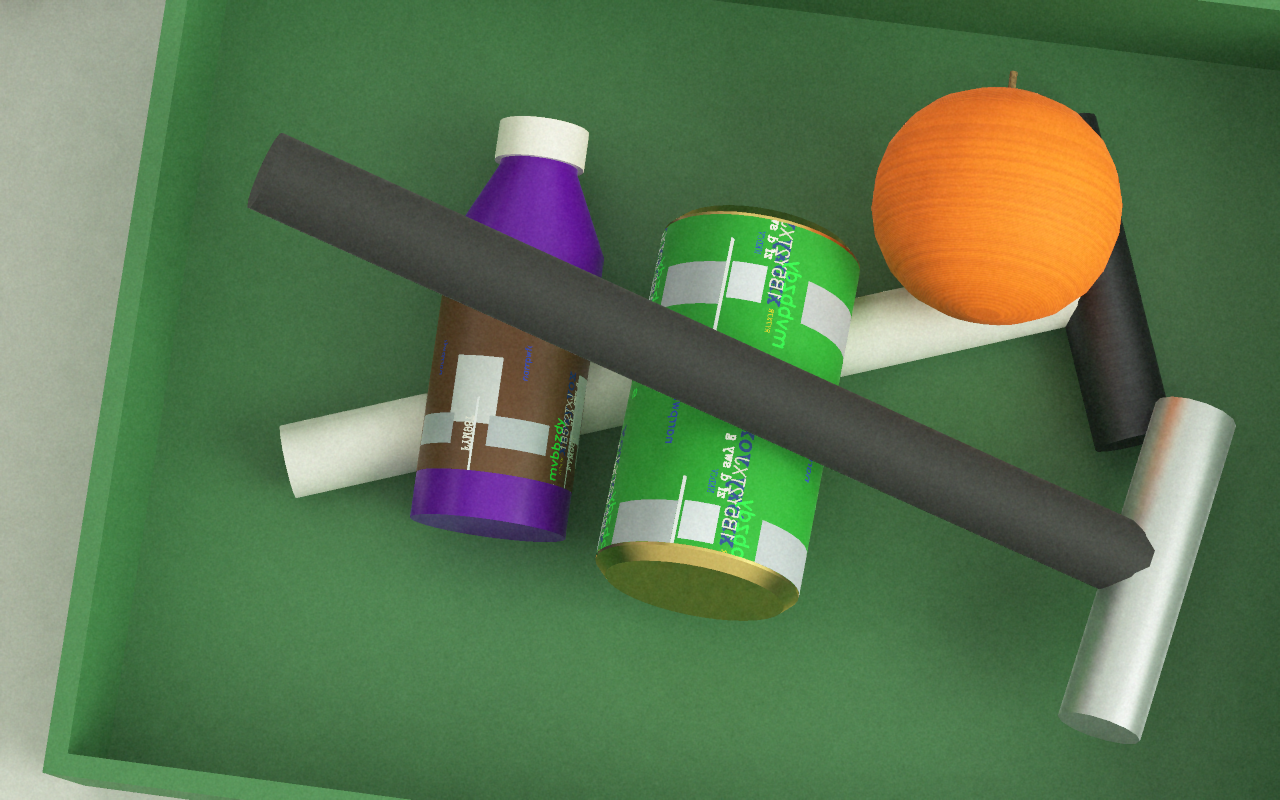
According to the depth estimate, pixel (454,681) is 119 centimetres from the camera.
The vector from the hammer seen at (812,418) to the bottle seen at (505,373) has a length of 11 centimetres.
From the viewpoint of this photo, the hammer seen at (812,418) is 111 centimetres away.
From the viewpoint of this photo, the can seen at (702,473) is 112 centimetres away.
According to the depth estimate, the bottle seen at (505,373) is 116 centimetres from the camera.
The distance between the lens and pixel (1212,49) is 121 centimetres.
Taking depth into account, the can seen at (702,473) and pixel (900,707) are 12 centimetres apart.
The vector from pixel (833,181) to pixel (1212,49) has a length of 13 centimetres.
